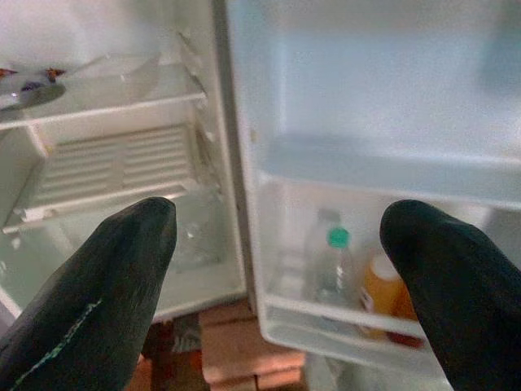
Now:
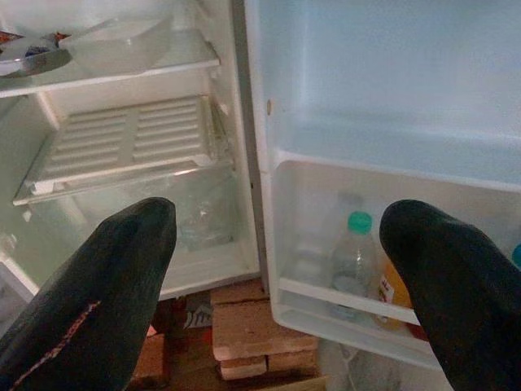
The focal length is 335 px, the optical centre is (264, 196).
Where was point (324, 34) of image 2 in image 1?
[299, 71]
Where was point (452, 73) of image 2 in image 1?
[409, 103]
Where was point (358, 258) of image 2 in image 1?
[338, 271]
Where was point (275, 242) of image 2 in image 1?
[261, 258]
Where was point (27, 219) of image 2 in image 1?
[16, 246]
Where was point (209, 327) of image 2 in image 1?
[197, 349]
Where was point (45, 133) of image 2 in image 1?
[33, 163]
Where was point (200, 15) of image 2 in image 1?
[186, 52]
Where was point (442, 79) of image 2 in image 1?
[401, 108]
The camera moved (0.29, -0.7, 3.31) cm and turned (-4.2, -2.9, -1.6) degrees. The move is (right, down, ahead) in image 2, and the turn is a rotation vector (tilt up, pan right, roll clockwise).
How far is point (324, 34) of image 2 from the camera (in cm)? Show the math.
In image 1: (299, 71)
Lens distortion: small
With the camera's turn undone = (299, 71) rotated by (4.2, 2.9, 1.6) degrees = (322, 43)
Shift in y = 43 - 34 = 9 px, too small to triangulate
Depth by eye ~ 30.9 cm
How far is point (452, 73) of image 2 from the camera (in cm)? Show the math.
In image 1: (409, 103)
Lens distortion: small
With the camera's turn undone = (409, 103) rotated by (4.2, 2.9, 1.6) degrees = (436, 78)
Shift in x = 436 - 452 = -16 px
Pixels from centre = 436 - 264 = 172 px
Depth = (focal length * move right - pixels from centre * move ahead) / shift = (335 * 0.29 - 172 * 3.31) / (-16) = (97.15 - 569.32) / (-16) = -472.17 / (-16) = 29.5 cm
